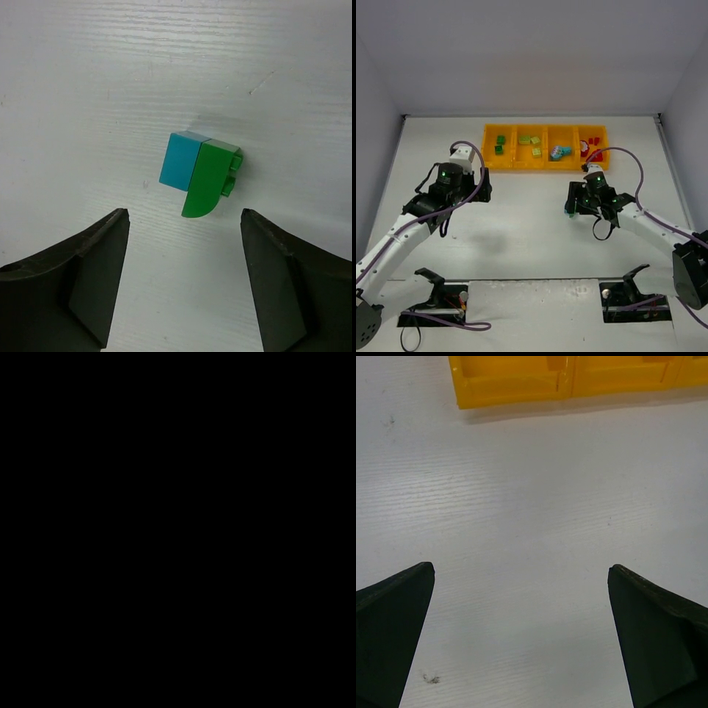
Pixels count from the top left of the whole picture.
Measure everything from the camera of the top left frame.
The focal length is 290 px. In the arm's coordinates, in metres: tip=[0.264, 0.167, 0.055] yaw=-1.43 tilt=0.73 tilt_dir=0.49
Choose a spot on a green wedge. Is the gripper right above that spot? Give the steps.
Green wedge: at (208, 184)
Spot straight below the gripper: (196, 202)
Offset right in the image ≈ 0.008 m
Offset up in the image ≈ 0.011 m
Image right, in the arm's axes = (cos(yaw), sin(yaw)) = (cos(-1.43), sin(-1.43)) = (0.140, -0.990)
Image up, in the arm's axes = (-sin(yaw), cos(yaw)) = (0.990, 0.140)
Move = offset right · image right + offset up · image up = 0.008 · (0.140, -0.990) + 0.011 · (0.990, 0.140) = (0.012, -0.006) m
Goal = tip + move = (0.264, 0.167) + (0.012, -0.006) = (0.276, 0.161) m
Length of the move = √(0.012² + (-0.006)²) = 0.013 m
Lined up (within 0.02 m)? 0.013 < 0.02, so yes
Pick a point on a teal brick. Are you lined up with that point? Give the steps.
Teal brick: at (182, 160)
Spot straight below the gripper: (196, 202)
Offset right in the image ≈ -0.008 m
Offset up in the image ≈ 0.025 m
Image right, in the arm's axes = (cos(yaw), sin(yaw)) = (cos(-1.43), sin(-1.43)) = (0.140, -0.990)
Image up, in the arm's axes = (-sin(yaw), cos(yaw)) = (0.990, 0.140)
Move = offset right · image right + offset up · image up = -0.008 · (0.140, -0.990) + 0.025 · (0.990, 0.140) = (0.024, 0.011) m
Goal = tip + move = (0.264, 0.167) + (0.024, 0.011) = (0.288, 0.178) m
Length of the move = √(0.024² + 0.011²) = 0.026 m
Lined up (within 0.02 m)? 0.026 ≥ 0.02, so no
